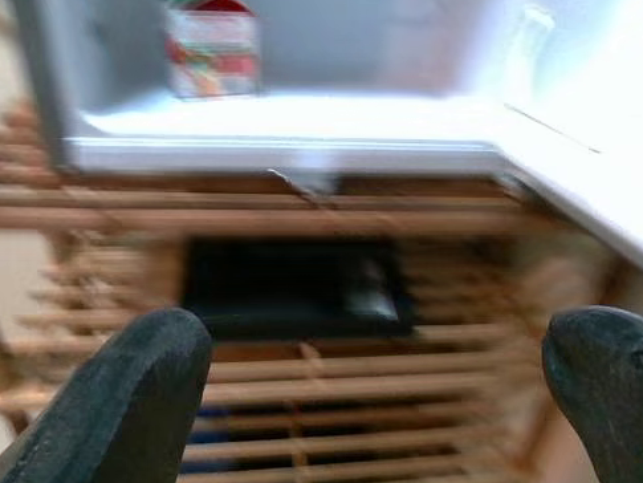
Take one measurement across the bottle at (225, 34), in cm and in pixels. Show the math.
Real size ≈ 7.7 cm
Endpoints: (168, 37), (258, 33)
Size in pixels = √((258 − 168)² + (37 − 33)²) = 90 px
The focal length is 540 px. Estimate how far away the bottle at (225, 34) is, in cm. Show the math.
Distance from the camera = focal length × real size / size in pixels = 540 × 7.7 / 90 = 46.2 cm
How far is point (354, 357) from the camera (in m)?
0.562
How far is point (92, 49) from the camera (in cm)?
40.6
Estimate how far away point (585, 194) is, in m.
0.349
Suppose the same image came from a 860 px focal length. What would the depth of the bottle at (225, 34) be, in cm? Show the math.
Distance from the camera = focal length × real size / size in pixels = 860 × 7.7 / 90 = 73.6 cm
